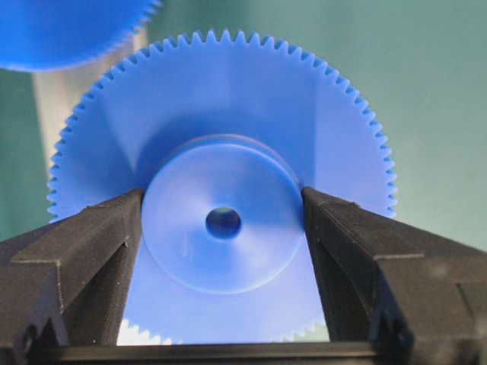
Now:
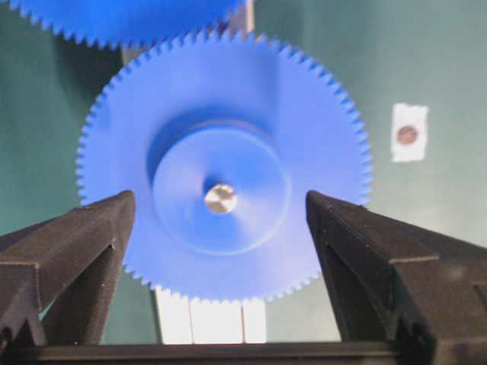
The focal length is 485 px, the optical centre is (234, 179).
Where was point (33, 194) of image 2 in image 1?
out of view
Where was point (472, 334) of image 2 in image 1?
on the gripper
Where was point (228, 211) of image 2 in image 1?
moved
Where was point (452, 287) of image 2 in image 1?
on the gripper
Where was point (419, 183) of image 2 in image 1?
hidden
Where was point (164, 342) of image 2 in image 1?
hidden
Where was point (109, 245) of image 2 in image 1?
on the gripper
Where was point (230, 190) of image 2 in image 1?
moved
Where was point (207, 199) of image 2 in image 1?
moved
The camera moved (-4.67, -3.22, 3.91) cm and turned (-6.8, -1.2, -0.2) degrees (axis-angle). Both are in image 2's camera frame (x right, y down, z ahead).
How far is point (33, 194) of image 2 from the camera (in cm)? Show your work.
Match in image 1: out of view, so can't triangulate
Estimated depth ≈ 29.1 cm
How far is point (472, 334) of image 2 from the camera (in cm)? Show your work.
Match in image 1: it moves with the camera, so can't triangulate
Estimated depth ≈ 7.7 cm
